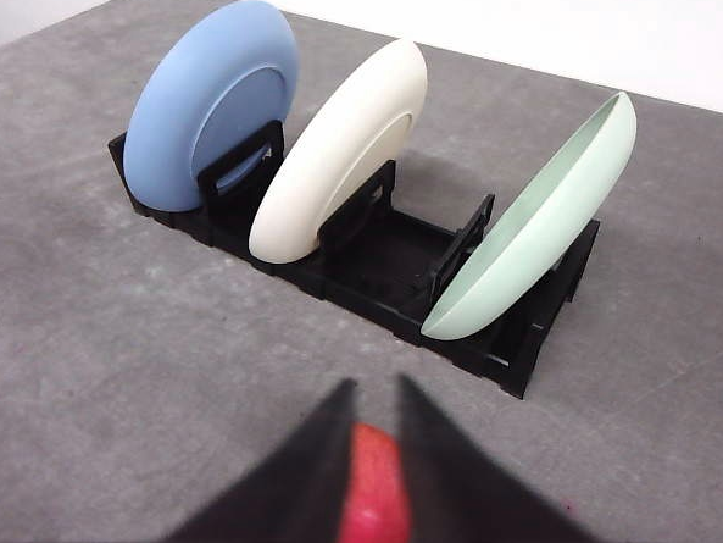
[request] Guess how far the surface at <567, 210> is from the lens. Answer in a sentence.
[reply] The surface at <567, 210> lies at roughly 0.277 meters from the camera.
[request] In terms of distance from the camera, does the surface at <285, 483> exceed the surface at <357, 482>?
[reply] No.
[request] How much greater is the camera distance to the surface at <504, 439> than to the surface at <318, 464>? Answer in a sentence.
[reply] Relative to the camera, the surface at <504, 439> is deeper than the surface at <318, 464> by 0.282 meters.
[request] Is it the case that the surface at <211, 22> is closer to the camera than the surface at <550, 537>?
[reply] No.
